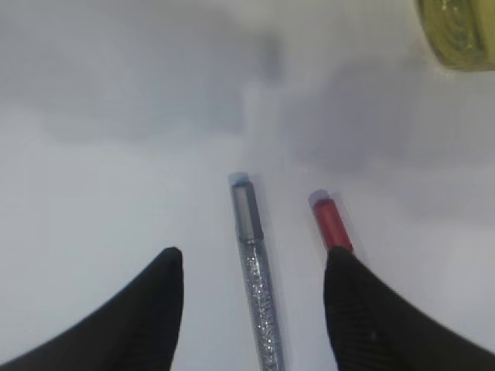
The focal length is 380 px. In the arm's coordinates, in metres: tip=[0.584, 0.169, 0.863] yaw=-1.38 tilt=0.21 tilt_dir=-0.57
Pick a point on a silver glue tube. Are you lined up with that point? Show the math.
Silver glue tube: at (257, 278)
Going straight down, the gripper lands at: (227, 194)
Offset right in the picture ≈ 0.016 m
Offset up in the picture ≈ -0.049 m
Picture right, in the arm's axes = (cos(yaw), sin(yaw)) = (cos(-1.38), sin(-1.38)) = (0.190, -0.982)
Picture up, in the arm's axes = (-sin(yaw), cos(yaw)) = (0.982, 0.190)
Move = offset right × picture right + offset up × picture up = 0.016 × (0.190, -0.982) + (-0.049) × (0.982, 0.190) = (-0.045, -0.025) m
Goal = tip + move = (0.584, 0.169) + (-0.045, -0.025) = (0.539, 0.144) m
Distance to move = √((-0.045)² + (-0.025)²) = 0.051 m
Lined up (within 0.02 m)? 0.051 ≥ 0.02, so no
